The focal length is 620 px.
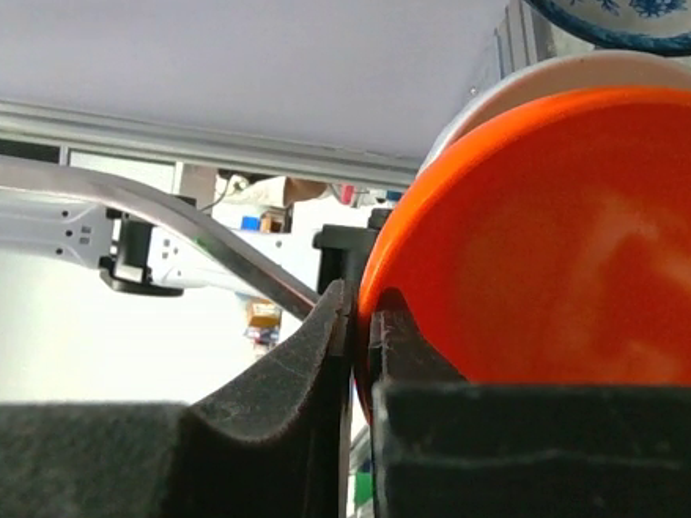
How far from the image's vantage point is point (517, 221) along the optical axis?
0.159 m

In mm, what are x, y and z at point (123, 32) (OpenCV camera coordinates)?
(-224, -230, 628)

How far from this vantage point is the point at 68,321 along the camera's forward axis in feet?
9.902

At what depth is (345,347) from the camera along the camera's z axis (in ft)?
0.336

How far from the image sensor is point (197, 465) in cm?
3.7

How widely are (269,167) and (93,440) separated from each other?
0.748 metres

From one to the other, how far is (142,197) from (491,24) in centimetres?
46.0

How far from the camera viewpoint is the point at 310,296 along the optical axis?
0.859 feet

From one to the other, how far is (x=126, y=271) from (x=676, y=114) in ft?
1.653

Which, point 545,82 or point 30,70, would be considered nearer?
point 545,82

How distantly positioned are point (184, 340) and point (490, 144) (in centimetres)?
294.0

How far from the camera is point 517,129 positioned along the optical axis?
121 millimetres

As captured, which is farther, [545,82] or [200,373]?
[200,373]

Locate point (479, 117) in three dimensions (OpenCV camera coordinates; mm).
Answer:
(39, -41, 176)

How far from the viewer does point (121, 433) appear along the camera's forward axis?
34 millimetres

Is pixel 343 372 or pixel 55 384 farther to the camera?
pixel 55 384

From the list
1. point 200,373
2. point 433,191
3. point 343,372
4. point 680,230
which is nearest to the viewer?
point 343,372

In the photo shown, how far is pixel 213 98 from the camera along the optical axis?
70.9 cm

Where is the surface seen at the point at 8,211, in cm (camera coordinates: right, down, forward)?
(-29.0, -4.2, 55.4)

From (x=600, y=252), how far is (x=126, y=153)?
694 mm

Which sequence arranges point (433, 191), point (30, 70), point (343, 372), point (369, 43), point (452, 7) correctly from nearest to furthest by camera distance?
point (343, 372) < point (433, 191) < point (452, 7) < point (369, 43) < point (30, 70)

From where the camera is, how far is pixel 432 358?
96mm

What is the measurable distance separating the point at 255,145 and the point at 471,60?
0.928 feet
